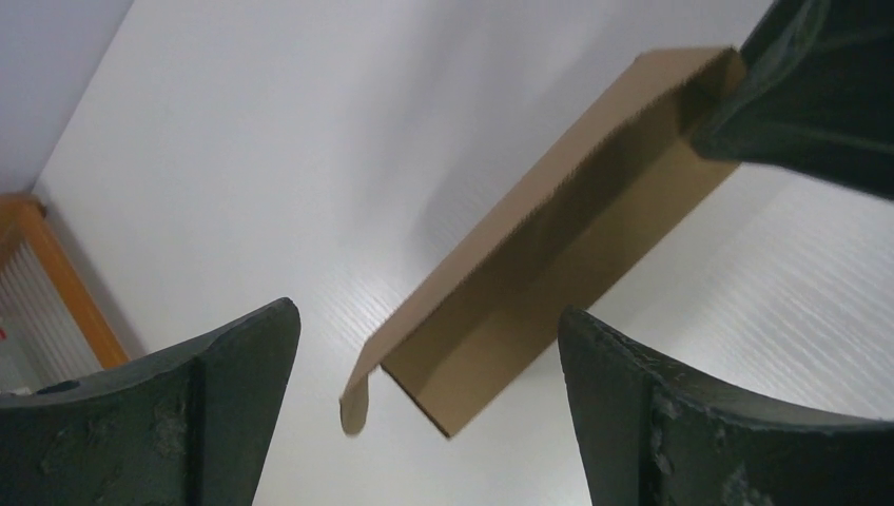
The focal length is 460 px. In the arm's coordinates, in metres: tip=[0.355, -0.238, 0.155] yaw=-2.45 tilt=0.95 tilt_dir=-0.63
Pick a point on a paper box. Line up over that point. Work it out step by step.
Paper box: pixel (549, 265)
Where the gripper would land: (460, 301)
Gap right in the picture ≈ 0.034 m
Gap up in the picture ≈ 0.015 m
Picture right, in the arm's axes = (cos(yaw), sin(yaw)) = (cos(-2.45), sin(-2.45)) = (-0.770, -0.638)
Picture up, in the arm's axes = (-sin(yaw), cos(yaw)) = (0.638, -0.770)
Move = gap right · picture right + gap up · picture up = 0.034 · (-0.770, -0.638) + 0.015 · (0.638, -0.770) = (-0.017, -0.033) m
Target = tip + move = (0.355, -0.238) + (-0.017, -0.033) = (0.338, -0.271) m
Length of the move = √((-0.017)² + (-0.033)²) = 0.037 m
Lined up already (within 0.02 m)? 0.037 ≥ 0.02, so no
